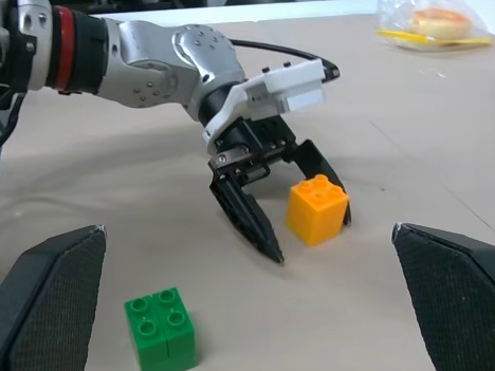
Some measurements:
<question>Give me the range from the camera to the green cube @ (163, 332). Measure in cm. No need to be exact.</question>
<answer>It's roughly 21 cm from the lens.</answer>
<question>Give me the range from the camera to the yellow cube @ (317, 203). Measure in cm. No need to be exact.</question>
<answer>Close to 29 cm.</answer>
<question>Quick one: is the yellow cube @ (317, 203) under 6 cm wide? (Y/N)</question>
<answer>Y.</answer>
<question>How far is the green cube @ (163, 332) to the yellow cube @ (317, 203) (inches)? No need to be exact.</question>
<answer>6 in or so.</answer>
